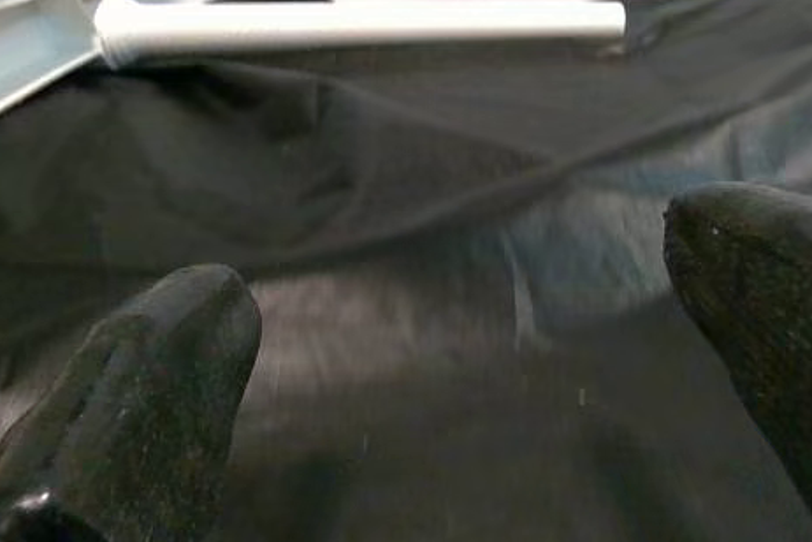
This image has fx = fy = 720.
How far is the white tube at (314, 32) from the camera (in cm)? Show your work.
Physical span: about 34.4 cm
Opposite edges: (99, 32), (623, 32)
Span in the image = 623 - 99 = 524 px
Depth = focal length * physical span / span in the image = 720 * 34.4 / 524 = 47.3 cm
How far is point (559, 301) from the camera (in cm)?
23.7
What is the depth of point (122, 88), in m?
0.46
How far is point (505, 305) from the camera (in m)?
0.24
